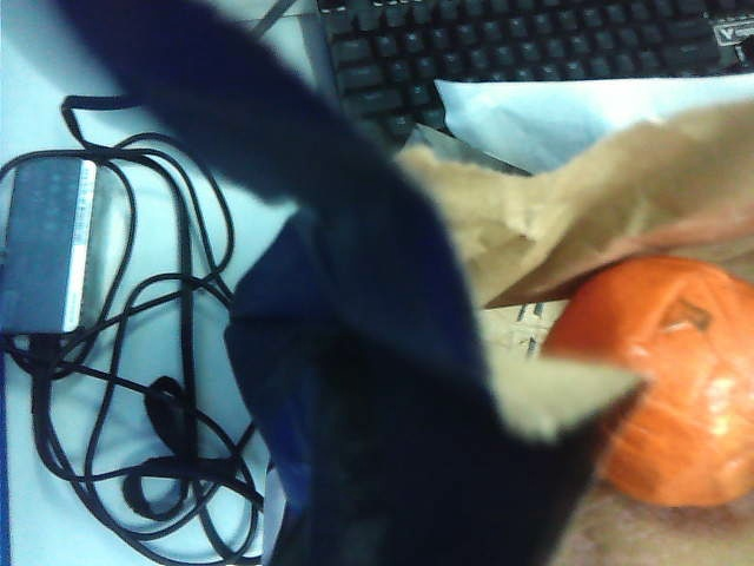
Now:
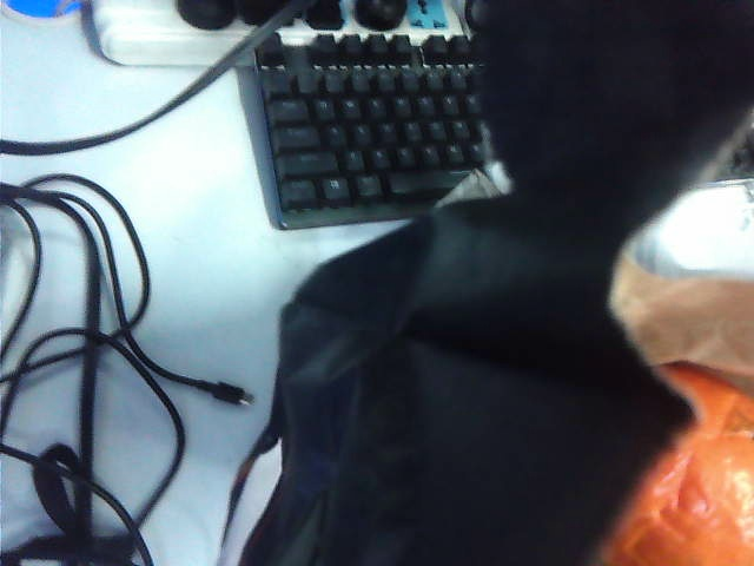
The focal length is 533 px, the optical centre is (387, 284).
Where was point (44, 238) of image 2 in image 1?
[137, 194]
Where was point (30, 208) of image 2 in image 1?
[123, 167]
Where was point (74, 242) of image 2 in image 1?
[165, 196]
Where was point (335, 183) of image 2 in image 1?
[401, 120]
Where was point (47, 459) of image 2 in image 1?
[156, 389]
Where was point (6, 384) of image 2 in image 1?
[115, 326]
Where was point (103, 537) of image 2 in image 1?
[209, 458]
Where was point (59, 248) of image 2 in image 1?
[152, 202]
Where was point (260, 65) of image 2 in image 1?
[321, 9]
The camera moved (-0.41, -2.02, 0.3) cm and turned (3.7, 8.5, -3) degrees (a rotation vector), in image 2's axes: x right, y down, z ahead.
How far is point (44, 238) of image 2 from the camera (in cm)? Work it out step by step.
Same point in image 1: (137, 194)
Lens distortion: small
With the camera's turn undone = (137, 194) rotated by (-3.7, -8.5, 3) degrees = (40, 207)
Shift in y = 207 - 238 = -31 px
Pixels from centre = 207 - 284 = -77 px
Depth = (focal length · move down - pixels from centre · move ahead) / shift = (533 · (-2.02) - (-77) · 0.3) / (-31) = (-1076.66 - (-23.1)) / (-31) = -1053.56 / (-31) = 34.0 cm
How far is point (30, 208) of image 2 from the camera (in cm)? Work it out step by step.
Same point in image 1: (123, 167)
Lens distortion: small
With the camera's turn undone = (123, 167) rotated by (-3.7, -8.5, 3) degrees = (27, 177)
Shift in y = 177 - 208 = -31 px
Pixels from centre = 177 - 284 = -107 px
Depth = (focal length · move down - pixels from centre · move ahead) / shift = (533 · (-2.02) - (-107) · 0.3) / (-31) = (-1076.66 - (-32.1)) / (-31) = -1044.56 / (-31) = 33.7 cm
